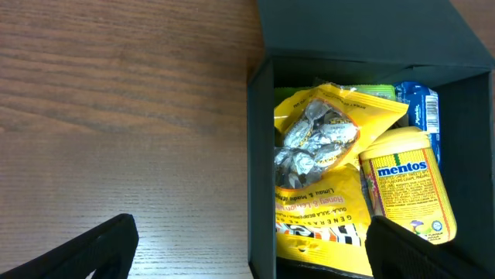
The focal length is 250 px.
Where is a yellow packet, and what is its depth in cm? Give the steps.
Location: (363, 113)
Endpoints: (313, 88), (366, 147)
Span in the image = sqrt((366 - 313)^2 + (147 - 88)^2) = 79 px
True span: about 6.2 cm
Distance = focal length * true span / span in the image = 250 * 6.2 / 79 = 19.6 cm
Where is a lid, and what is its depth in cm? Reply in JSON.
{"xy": [411, 32], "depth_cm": 21.0}
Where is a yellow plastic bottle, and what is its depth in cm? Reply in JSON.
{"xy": [410, 198], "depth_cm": 19.4}
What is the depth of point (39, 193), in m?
0.220
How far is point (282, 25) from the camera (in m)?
0.189
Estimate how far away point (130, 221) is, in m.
0.092
